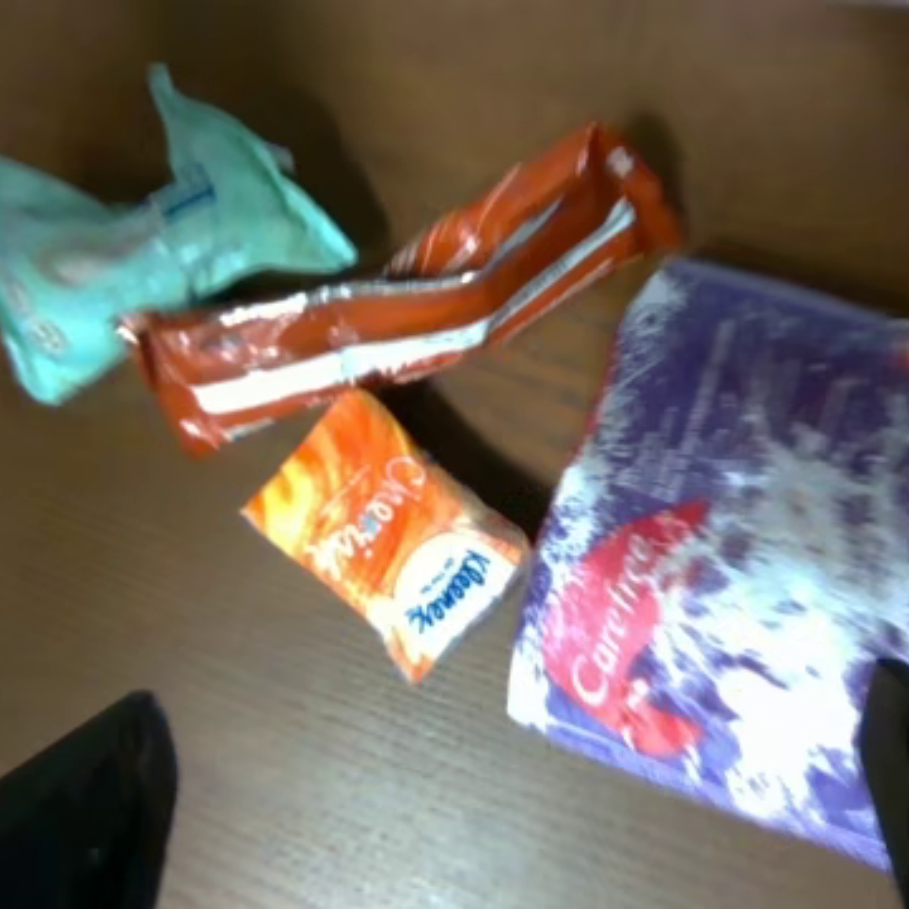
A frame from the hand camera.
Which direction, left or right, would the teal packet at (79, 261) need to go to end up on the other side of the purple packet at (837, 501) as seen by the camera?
right
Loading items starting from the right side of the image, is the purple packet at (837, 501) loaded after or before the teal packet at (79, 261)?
before
